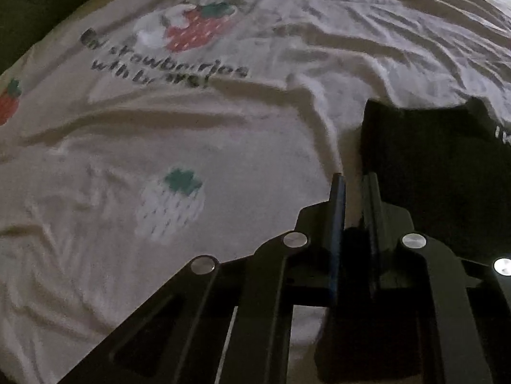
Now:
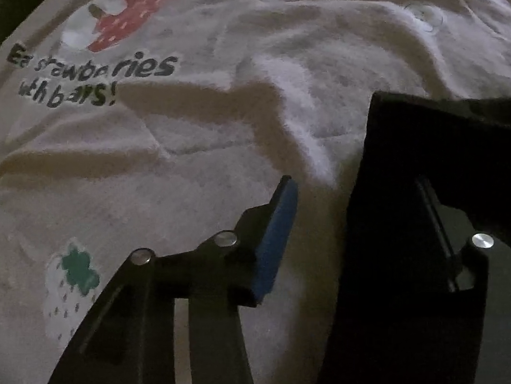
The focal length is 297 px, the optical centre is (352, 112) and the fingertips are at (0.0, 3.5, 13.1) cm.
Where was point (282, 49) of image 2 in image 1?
[309, 72]
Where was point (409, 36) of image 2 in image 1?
[374, 74]
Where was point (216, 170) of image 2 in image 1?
[280, 127]
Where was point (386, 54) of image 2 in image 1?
[361, 81]
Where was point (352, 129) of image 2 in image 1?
[345, 114]
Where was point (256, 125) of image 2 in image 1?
[300, 108]
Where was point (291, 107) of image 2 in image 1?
[317, 101]
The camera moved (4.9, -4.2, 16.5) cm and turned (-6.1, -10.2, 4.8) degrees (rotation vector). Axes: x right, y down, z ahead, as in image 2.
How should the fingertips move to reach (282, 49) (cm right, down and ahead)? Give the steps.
In image 1: (309, 72)
Lens distortion: small
Without the rotation = (309, 72) rotated by (6.1, 10.2, -4.8) degrees = (357, 41)
Shift in x = 357 - 282 = 75 px
Pixels from centre = 357 - 352 = 5 px
Depth = (focal length * move right - pixels from centre * move ahead) / shift = (297 * 4.9 - 5 * 16.5) / 75 = (1455.3 - 82.5) / 75 = 1372.8 / 75 = 18.3 cm
Right of the camera: about -4.5 cm
Down from the camera: about -4.0 cm
Offset = (right, down, depth) - fingertips = (-4.5, -4.0, 18.3) - (0.0, 3.5, 13.1) = (-4.5, -7.5, 5.2) cm
Between the fingers? no
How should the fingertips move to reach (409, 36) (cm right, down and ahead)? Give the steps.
In image 1: (374, 74)
Lens distortion: too large to triangulate
Depth: about 19.1 cm
Right of the camera: about 3.8 cm
Down from the camera: about -5.0 cm
Offset = (right, down, depth) - fingertips = (3.8, -5.0, 19.1) - (0.0, 3.5, 13.1) = (3.8, -8.5, 6.0) cm
Between the fingers? no
